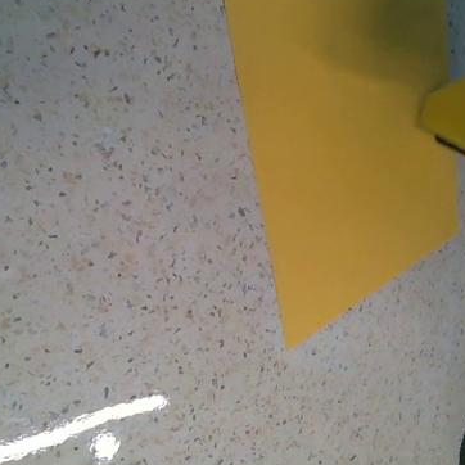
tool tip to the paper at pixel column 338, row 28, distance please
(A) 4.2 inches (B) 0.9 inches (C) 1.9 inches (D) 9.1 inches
(D) 9.1 inches
